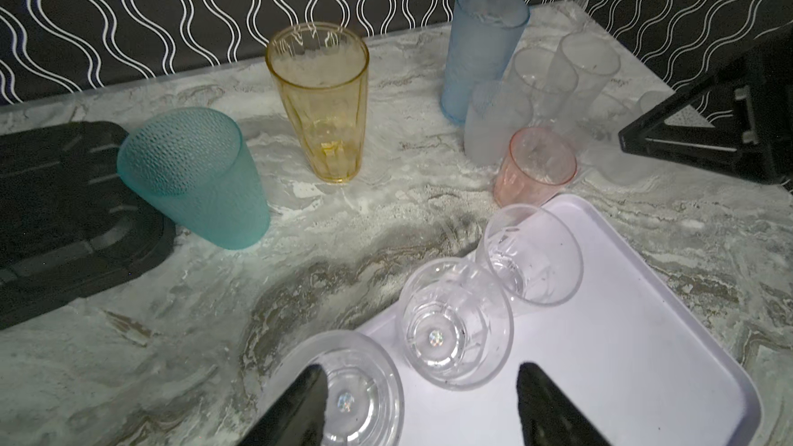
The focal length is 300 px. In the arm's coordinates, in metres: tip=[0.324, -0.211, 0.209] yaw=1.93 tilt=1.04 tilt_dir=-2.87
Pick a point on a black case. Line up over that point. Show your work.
Black case: at (85, 235)
Spot straight below the gripper: (399, 396)
Gap right in the image ≈ -0.240 m
Gap up in the image ≈ 0.098 m
Image right, in the arm's axes = (cos(yaw), sin(yaw)) = (cos(1.93), sin(1.93)) = (-0.352, 0.936)
Image up, in the arm's axes = (-sin(yaw), cos(yaw)) = (-0.936, -0.352)
Move = gap right × image right + gap up × image up = -0.240 × (-0.352, 0.936) + 0.098 × (-0.936, -0.352) = (-0.007, -0.259) m
Target = tip + move = (0.324, -0.211) + (-0.007, -0.259) = (0.317, -0.470) m
Length of the move = √((-0.007)² + (-0.259)²) = 0.259 m
Lined up to begin with (within 0.02 m)? 0.259 ≥ 0.02, so no
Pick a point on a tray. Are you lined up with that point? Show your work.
Tray: at (624, 349)
Spot straight below the gripper: (399, 396)
Gap right in the image ≈ 0.233 m
Gap up in the image ≈ 0.044 m
Image right, in the arm's axes = (cos(yaw), sin(yaw)) = (cos(1.93), sin(1.93)) = (-0.352, 0.936)
Image up, in the arm's axes = (-sin(yaw), cos(yaw)) = (-0.936, -0.352)
Move = gap right × image right + gap up × image up = 0.233 × (-0.352, 0.936) + 0.044 × (-0.936, -0.352) = (-0.123, 0.203) m
Target = tip + move = (0.324, -0.211) + (-0.123, 0.203) = (0.201, -0.008) m
Length of the move = √((-0.123)² + 0.203²) = 0.237 m
Lined up (within 0.02 m)? 0.237 ≥ 0.02, so no
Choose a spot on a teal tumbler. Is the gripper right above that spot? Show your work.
Teal tumbler: at (184, 160)
Spot straight below the gripper: (399, 396)
Gap right in the image ≈ -0.190 m
Gap up in the image ≈ 0.162 m
Image right, in the arm's axes = (cos(yaw), sin(yaw)) = (cos(1.93), sin(1.93)) = (-0.352, 0.936)
Image up, in the arm's axes = (-sin(yaw), cos(yaw)) = (-0.936, -0.352)
Move = gap right × image right + gap up × image up = -0.190 × (-0.352, 0.936) + 0.162 × (-0.936, -0.352) = (-0.085, -0.235) m
Target = tip + move = (0.324, -0.211) + (-0.085, -0.235) = (0.239, -0.446) m
Length of the move = √((-0.085)² + (-0.235)²) = 0.250 m
Lined up (within 0.02 m)? 0.250 ≥ 0.02, so no
